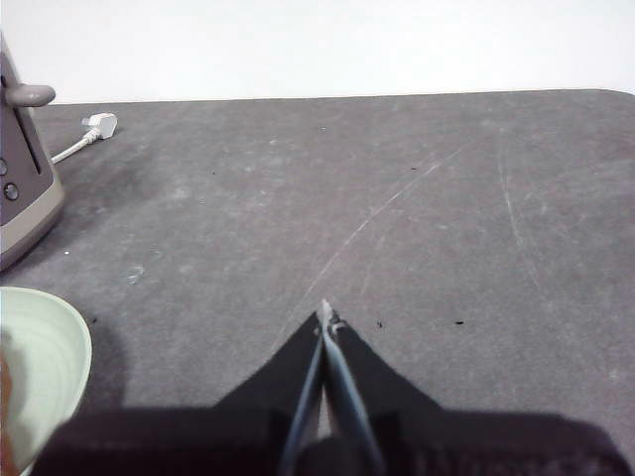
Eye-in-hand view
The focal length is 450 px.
> Between pixel (560, 231) and pixel (63, 406), what's the distance in millimeters? Format: JSON
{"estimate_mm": 390}
> Work out how far pixel (383, 276) is from pixel (51, 297). Use millimeters. Format: JSON
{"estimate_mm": 232}
> How much further from the camera does pixel (51, 297) appear to be than pixel (63, 406) in millimeters? Format: JSON
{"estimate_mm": 47}
> What's the range from the camera to pixel (513, 461) in millimeters? Format: JSON
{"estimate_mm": 53}
> Guess how far pixel (383, 419) is from the lens. Use millimeters. Format: JSON
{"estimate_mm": 67}
> Please tell me the depth of pixel (560, 231) as seen from the camera. Use millimeters. Format: JSON
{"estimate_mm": 391}
> So how far away from us is pixel (383, 276) in this picture in millimeters? Format: JSON
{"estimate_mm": 348}
